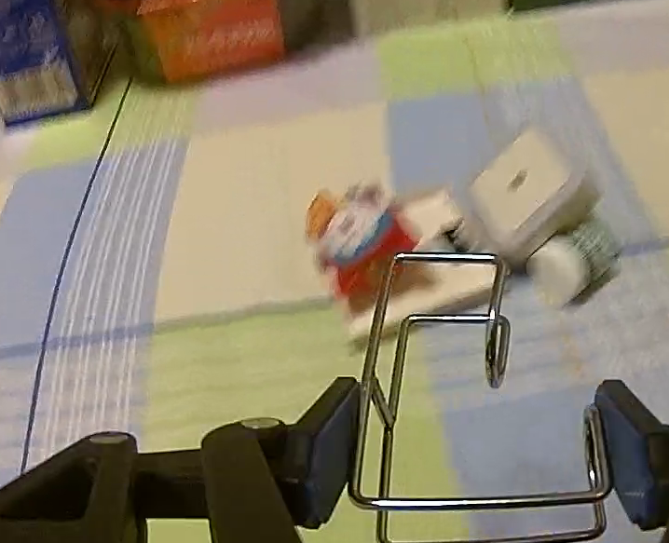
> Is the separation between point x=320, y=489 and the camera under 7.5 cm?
no
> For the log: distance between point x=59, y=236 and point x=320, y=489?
39.1 cm
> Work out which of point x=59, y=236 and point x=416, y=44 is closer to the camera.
point x=59, y=236
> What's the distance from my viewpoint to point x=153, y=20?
49.1 cm
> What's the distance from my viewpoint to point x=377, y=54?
53.6 cm
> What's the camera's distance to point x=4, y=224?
46.9 cm
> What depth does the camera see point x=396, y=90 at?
49.9 cm
